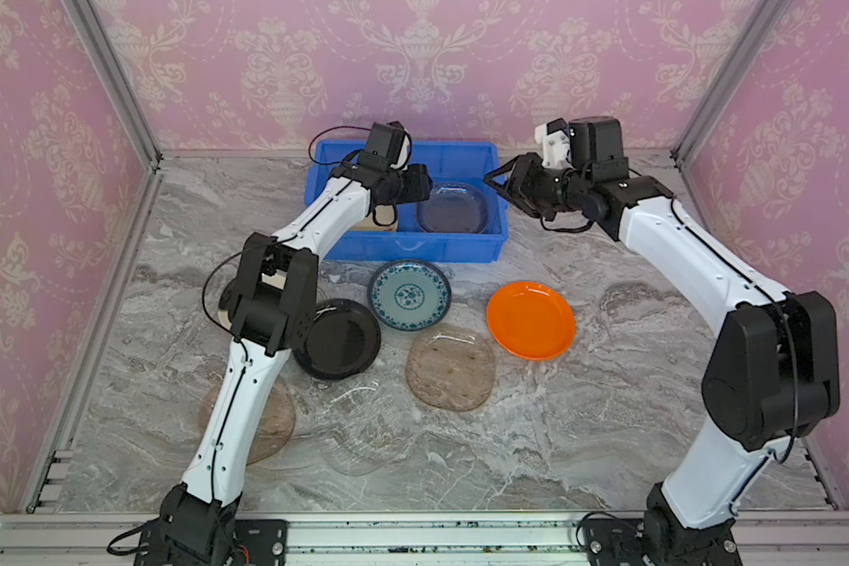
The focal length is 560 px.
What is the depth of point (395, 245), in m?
1.047
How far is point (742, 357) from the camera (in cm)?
47.7
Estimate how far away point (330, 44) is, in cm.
106.0
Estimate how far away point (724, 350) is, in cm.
49.8
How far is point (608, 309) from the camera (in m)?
0.993
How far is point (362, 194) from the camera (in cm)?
79.7
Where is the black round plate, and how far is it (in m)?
(329, 345), 0.946 m
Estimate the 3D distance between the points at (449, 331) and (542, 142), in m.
0.358
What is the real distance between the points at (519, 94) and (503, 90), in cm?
3.5
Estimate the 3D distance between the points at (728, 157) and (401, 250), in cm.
69.8
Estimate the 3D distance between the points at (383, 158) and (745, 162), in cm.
72.5
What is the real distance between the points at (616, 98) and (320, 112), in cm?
62.5
